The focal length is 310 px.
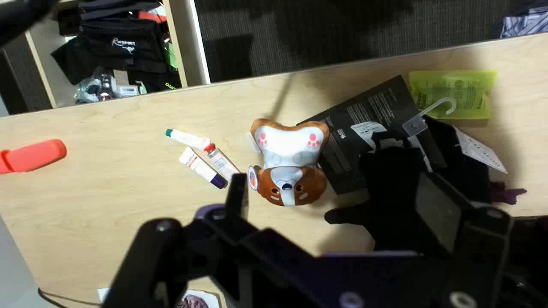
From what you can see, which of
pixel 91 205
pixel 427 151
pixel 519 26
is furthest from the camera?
pixel 519 26

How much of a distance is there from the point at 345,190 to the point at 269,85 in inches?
7.52

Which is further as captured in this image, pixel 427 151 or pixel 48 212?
pixel 48 212

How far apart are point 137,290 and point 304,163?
349mm

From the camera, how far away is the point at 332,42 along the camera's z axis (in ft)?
3.690

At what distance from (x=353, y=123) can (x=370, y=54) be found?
0.806 metres

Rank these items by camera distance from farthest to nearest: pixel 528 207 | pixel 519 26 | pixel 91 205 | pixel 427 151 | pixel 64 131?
1. pixel 519 26
2. pixel 91 205
3. pixel 64 131
4. pixel 528 207
5. pixel 427 151

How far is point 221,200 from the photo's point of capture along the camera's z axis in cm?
53.0

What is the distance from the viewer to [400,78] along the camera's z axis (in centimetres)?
35.8

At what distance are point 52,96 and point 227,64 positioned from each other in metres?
0.668

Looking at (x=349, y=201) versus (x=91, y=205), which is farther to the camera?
(x=91, y=205)

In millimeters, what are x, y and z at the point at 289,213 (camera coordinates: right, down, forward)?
(23, 95, 512)

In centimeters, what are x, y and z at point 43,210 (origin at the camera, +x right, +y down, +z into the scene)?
(-45.9, 11.0, 62.2)

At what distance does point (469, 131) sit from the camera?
411 mm

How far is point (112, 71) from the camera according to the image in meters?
0.701

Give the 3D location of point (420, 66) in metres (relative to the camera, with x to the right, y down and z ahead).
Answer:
(0.182, -0.111, 0.396)

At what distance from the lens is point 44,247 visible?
0.660m

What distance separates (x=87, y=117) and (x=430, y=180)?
0.545 meters

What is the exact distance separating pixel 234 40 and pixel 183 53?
0.647 m

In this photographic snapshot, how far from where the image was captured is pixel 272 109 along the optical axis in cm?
45.5

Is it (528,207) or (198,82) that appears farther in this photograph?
(198,82)

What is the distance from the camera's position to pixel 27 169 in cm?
57.1

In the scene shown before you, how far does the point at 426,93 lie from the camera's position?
15.55 inches
